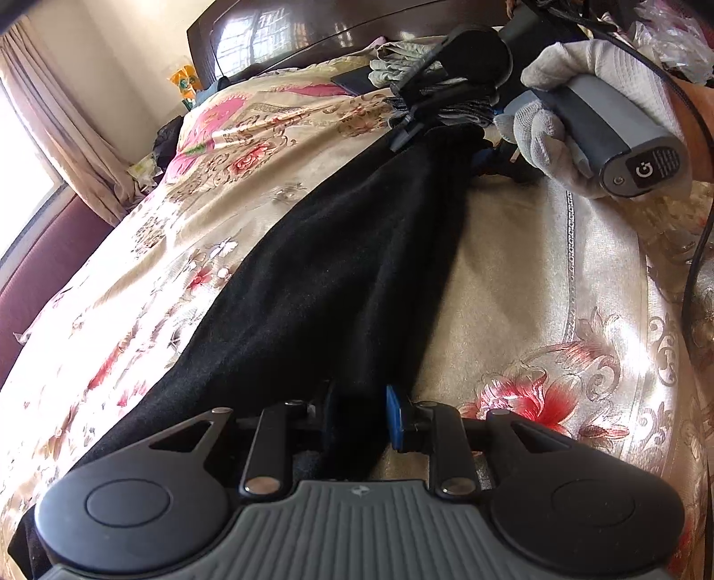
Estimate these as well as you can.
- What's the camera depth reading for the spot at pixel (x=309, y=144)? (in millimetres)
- The camera sees the spot at pixel (x=309, y=144) at a depth of 459 mm.
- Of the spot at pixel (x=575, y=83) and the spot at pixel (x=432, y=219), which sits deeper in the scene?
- Of the spot at pixel (x=575, y=83) and the spot at pixel (x=432, y=219), the more distant from the viewpoint is the spot at pixel (x=432, y=219).
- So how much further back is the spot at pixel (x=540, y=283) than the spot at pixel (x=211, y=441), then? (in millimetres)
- From the camera, the spot at pixel (x=540, y=283) is more distant than the spot at pixel (x=211, y=441) by 90 mm.
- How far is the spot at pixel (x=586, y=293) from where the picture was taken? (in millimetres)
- The scene depth at the spot at pixel (x=586, y=293) is 131 mm.
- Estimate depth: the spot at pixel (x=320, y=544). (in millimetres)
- The spot at pixel (x=320, y=544) appears at a camera distance of 45 mm.
